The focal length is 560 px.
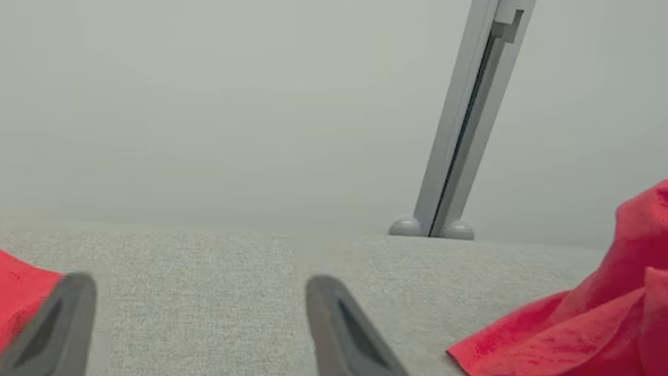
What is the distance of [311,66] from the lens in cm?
65.7

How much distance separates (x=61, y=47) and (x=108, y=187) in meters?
0.18

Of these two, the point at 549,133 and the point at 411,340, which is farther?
the point at 549,133

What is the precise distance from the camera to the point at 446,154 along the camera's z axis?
73.4 centimetres

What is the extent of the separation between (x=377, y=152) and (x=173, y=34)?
27.9 centimetres

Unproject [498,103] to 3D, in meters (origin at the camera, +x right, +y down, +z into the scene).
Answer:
(0.187, -0.096, 0.715)

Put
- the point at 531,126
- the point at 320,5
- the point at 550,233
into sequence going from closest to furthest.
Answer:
the point at 320,5, the point at 531,126, the point at 550,233

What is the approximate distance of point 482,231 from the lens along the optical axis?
78.8cm

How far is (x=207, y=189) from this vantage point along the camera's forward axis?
69.5 centimetres

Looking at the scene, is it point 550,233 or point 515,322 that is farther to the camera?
point 550,233

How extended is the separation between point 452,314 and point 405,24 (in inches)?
15.95

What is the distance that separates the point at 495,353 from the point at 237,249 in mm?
176

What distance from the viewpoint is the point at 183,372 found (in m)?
0.25

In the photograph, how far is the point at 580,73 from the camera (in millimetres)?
712

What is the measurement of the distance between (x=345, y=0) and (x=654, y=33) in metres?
0.35

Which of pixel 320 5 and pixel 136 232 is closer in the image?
pixel 136 232

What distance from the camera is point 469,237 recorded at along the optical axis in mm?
782

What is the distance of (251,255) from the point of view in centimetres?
37.4

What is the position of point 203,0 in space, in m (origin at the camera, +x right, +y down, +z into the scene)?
(-0.141, -0.202, 0.607)

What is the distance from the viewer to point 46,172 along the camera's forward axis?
2.131 ft

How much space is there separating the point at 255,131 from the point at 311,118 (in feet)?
0.23

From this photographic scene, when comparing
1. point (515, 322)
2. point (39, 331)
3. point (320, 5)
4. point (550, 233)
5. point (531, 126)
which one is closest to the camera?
point (39, 331)

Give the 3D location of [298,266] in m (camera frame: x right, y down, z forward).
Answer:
(-0.023, 0.052, 0.367)
